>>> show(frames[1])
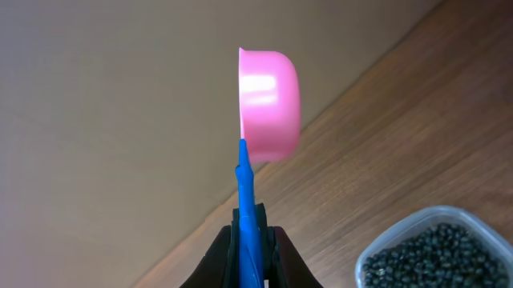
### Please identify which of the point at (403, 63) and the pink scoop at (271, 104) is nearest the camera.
The pink scoop at (271, 104) is closest.

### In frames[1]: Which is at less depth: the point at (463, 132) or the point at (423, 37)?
The point at (463, 132) is nearer.

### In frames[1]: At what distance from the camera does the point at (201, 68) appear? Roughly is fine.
It's roughly 42 centimeters from the lens.

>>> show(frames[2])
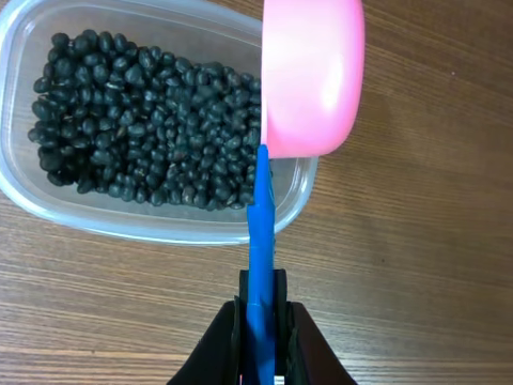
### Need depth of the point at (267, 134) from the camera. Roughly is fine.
The camera is 12 centimeters from the point at (267, 134).

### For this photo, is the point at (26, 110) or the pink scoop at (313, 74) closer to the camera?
Closer: the pink scoop at (313, 74)

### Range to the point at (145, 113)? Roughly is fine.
Depth: 21 centimeters.

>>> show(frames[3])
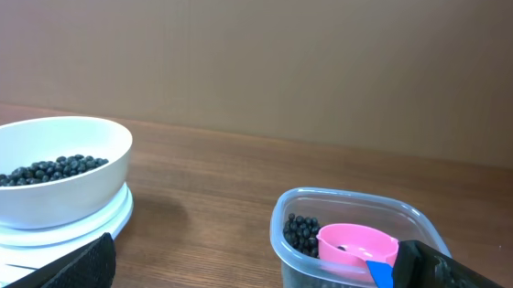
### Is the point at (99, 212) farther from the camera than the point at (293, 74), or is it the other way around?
I think the point at (293, 74).

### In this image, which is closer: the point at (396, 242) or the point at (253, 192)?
That's the point at (396, 242).

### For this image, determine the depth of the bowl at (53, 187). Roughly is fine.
The camera is 26 centimeters from the bowl at (53, 187).

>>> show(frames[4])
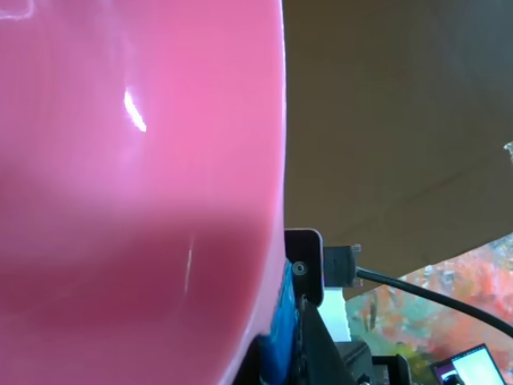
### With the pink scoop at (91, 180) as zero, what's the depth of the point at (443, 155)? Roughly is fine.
The point at (443, 155) is 54 centimeters farther back.

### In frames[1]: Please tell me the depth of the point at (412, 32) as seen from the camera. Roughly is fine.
Depth: 51 centimeters.

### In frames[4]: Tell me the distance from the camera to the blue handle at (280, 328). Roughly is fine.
About 8 centimeters from the camera.

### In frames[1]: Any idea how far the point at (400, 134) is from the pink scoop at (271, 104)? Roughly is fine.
My estimate is 39 centimeters.

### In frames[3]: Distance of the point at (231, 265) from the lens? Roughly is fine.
Roughly 32 centimeters.

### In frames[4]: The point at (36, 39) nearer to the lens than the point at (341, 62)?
yes

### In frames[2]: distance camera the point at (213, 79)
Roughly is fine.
It's roughly 21 centimeters from the lens.

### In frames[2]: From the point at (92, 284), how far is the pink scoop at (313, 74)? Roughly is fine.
Around 21 centimeters.

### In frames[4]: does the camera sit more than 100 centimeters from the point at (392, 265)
no

